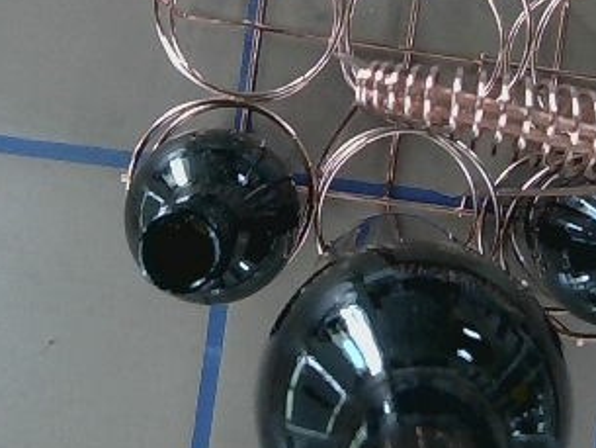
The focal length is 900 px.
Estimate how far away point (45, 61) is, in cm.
51.5
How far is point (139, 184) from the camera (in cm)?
36.3
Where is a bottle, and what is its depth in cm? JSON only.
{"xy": [210, 198], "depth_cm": 29.5}
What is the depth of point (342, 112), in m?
0.527
